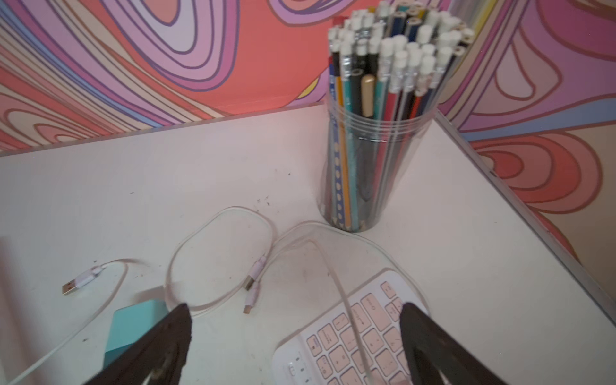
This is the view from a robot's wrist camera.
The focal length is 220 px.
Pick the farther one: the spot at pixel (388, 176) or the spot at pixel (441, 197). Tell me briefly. The spot at pixel (441, 197), I'd say.
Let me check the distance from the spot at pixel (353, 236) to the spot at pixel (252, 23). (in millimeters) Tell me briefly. Around 331 mm.
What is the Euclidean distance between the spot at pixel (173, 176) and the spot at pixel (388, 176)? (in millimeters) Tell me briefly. Somewhere around 299 mm.
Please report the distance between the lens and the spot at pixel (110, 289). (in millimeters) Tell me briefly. Roughly 236 mm.
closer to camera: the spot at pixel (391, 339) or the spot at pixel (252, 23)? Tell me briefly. That would be the spot at pixel (391, 339).
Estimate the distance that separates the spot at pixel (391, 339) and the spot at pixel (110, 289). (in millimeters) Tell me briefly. ~295 mm
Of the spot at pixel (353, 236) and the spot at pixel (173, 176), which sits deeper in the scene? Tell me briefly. The spot at pixel (173, 176), I'd say.
